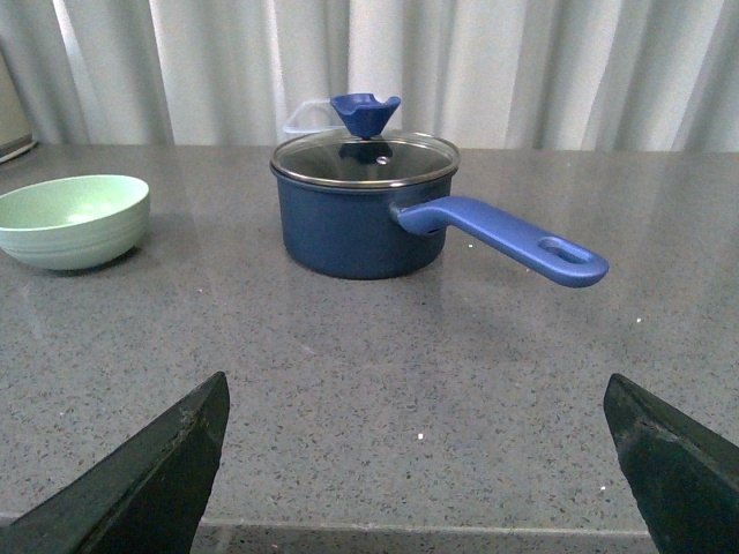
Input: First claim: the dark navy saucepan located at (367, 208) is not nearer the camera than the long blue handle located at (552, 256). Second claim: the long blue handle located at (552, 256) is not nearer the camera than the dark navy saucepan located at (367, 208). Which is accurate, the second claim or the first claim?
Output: The first claim.
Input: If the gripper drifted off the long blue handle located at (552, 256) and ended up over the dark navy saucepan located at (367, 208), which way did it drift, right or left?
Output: Left.
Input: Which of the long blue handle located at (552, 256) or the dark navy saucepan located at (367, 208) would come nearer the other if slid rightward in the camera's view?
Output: The dark navy saucepan.
